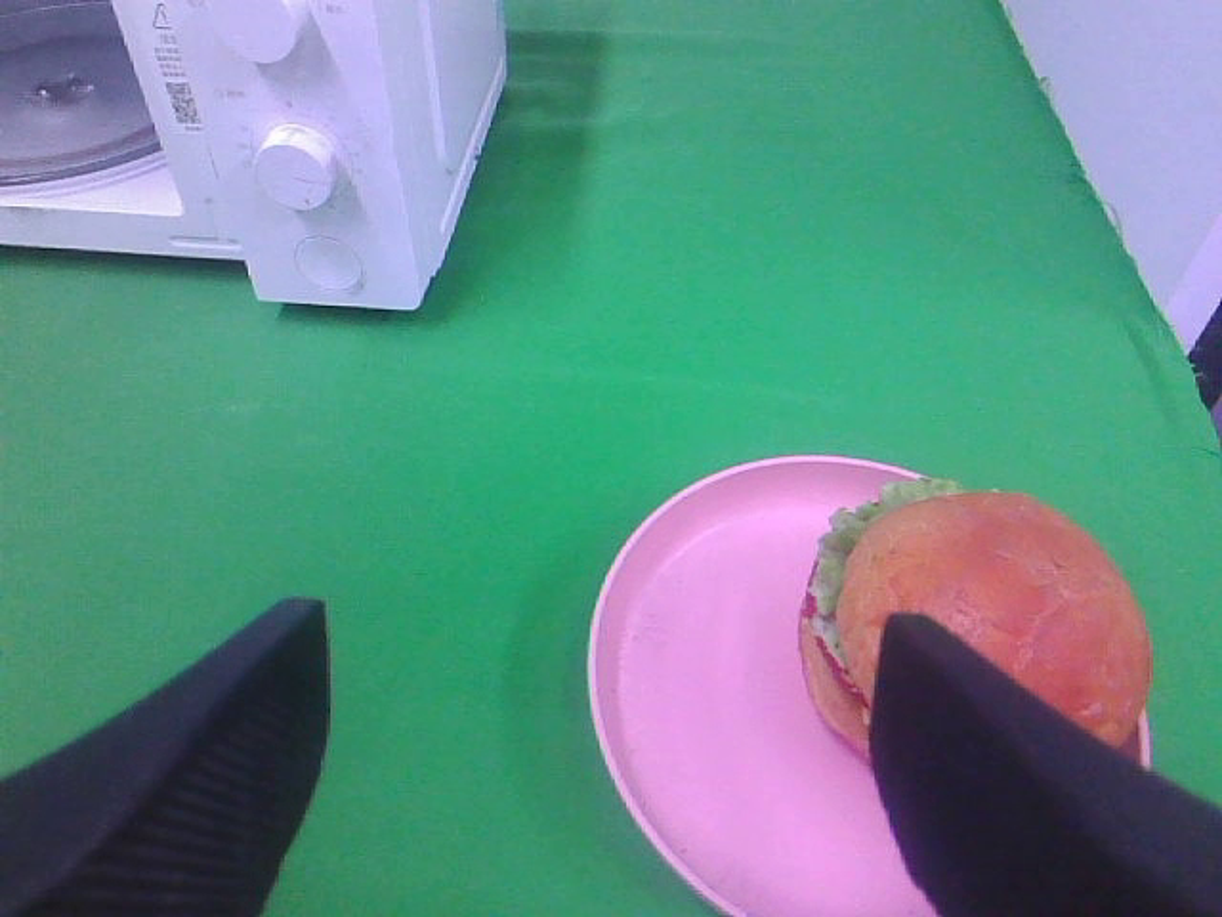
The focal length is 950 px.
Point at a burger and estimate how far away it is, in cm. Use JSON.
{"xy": [986, 562], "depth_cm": 29.9}
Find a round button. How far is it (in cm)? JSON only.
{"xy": [329, 262], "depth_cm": 51.4}
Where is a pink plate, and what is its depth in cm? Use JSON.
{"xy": [732, 774], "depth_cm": 35.6}
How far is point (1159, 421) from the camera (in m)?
0.50
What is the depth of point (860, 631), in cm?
31.2
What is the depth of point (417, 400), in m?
0.50
